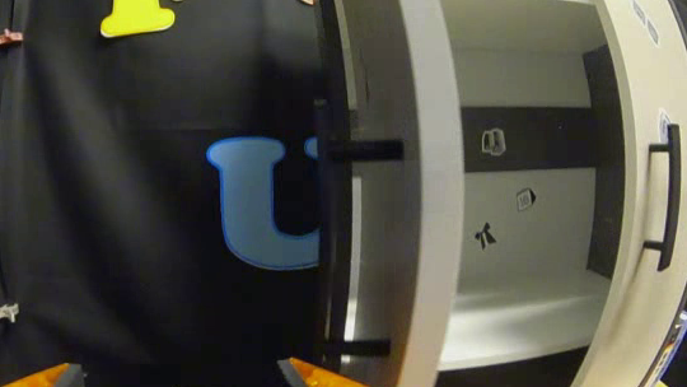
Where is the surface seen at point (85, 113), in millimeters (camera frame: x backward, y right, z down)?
(-733, -546, -200)

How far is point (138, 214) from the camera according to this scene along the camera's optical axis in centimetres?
78.7

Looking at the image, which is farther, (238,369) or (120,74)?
(238,369)

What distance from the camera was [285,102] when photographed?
0.844 m

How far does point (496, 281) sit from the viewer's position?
712 mm

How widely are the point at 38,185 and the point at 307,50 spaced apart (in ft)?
2.287

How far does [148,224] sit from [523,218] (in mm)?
761

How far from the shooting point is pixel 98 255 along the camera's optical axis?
76.5 cm

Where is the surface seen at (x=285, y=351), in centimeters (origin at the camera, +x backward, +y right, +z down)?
(-89.2, -10.8, 42.0)

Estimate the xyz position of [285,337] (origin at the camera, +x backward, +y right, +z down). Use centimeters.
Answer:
(-88.8, -11.1, 37.7)

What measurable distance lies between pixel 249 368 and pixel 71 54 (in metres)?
0.947

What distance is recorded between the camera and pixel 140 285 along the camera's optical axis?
0.801 m

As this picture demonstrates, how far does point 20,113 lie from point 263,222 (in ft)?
2.018

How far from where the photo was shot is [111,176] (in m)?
0.763

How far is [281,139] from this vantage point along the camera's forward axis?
845 millimetres

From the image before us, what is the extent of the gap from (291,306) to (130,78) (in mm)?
682

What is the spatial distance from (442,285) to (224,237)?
756 mm

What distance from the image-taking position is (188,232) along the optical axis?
821 millimetres

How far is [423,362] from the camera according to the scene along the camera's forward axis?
0.148 metres

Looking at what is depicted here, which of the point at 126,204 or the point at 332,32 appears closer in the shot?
the point at 332,32

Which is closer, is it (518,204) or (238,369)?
(518,204)
